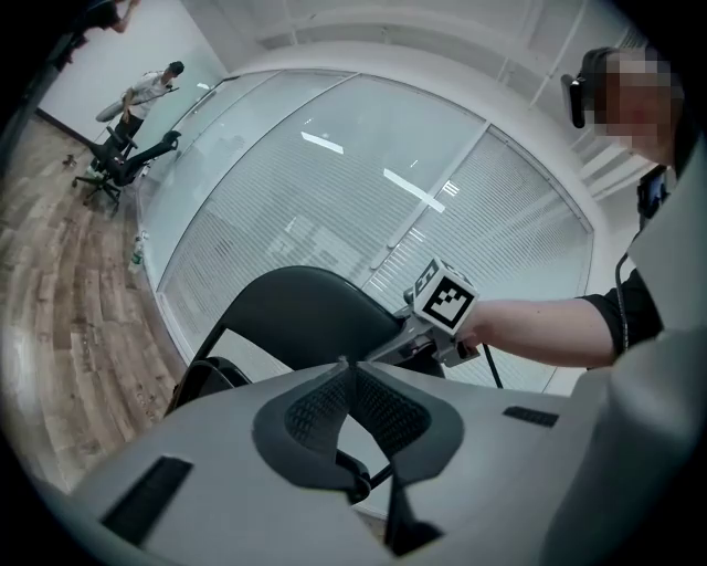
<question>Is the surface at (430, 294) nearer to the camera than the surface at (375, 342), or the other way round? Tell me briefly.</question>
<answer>The surface at (430, 294) is closest.</answer>
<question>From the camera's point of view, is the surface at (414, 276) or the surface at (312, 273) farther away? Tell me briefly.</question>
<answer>The more distant is the surface at (414, 276).</answer>
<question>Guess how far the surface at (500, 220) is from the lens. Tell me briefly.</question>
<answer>That's 64 centimetres.</answer>
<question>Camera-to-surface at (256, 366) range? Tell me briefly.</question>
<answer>Maybe 69 centimetres.</answer>
